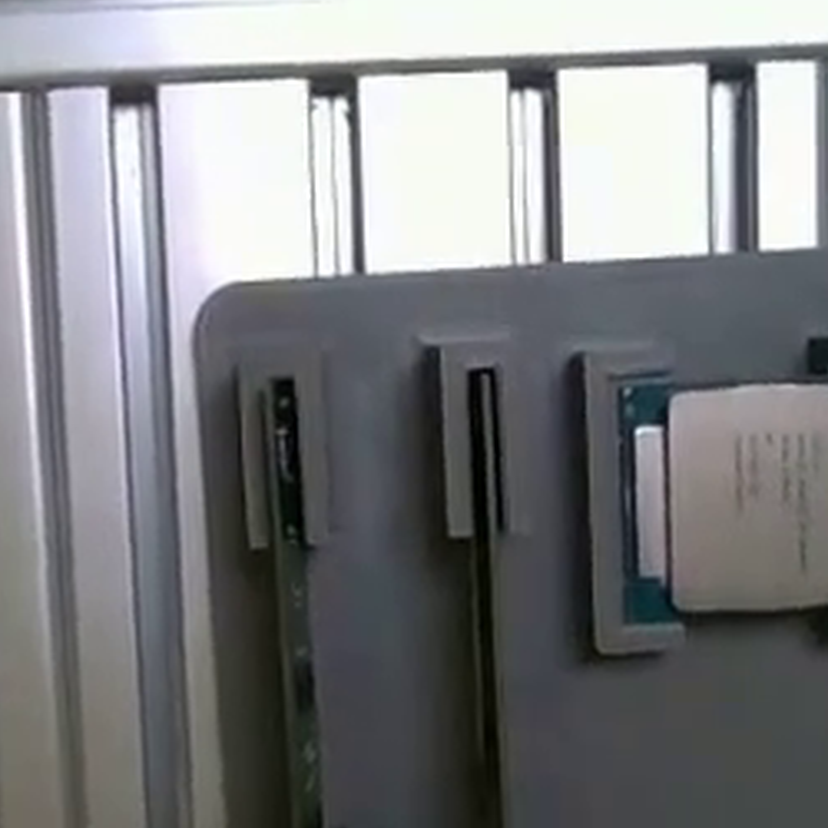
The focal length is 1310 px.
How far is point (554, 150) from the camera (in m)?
0.26
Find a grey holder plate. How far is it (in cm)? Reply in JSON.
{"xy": [763, 796], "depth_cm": 26.4}
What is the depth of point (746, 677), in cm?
26.2
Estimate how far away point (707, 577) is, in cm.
24.6
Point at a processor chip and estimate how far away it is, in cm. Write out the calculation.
Location: (770, 498)
Edge pixels: (770, 385), (770, 611)
Size in pixels = 611 - 385 = 226 px
True size ~ 4.2 cm
Depth = focal length * true size / size in pixels = 1310 * 4.2 / 226 = 24.3 cm
